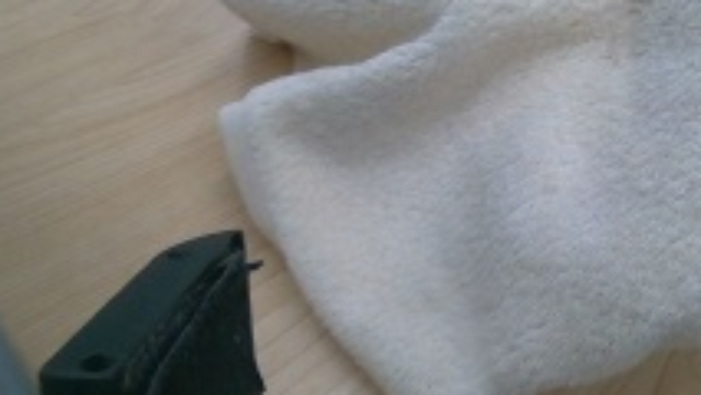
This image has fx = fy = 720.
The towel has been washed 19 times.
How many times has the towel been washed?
The towel has been washed 19 times.
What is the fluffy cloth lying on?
The fluffy cloth is lying on a surface with a wood-grain look.
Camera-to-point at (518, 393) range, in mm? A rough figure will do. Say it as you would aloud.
one hundred ninety-four millimetres
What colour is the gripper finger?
The gripper finger is black.
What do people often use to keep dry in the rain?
An umbrella
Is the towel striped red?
No, the towel is plain white, without red stripes.
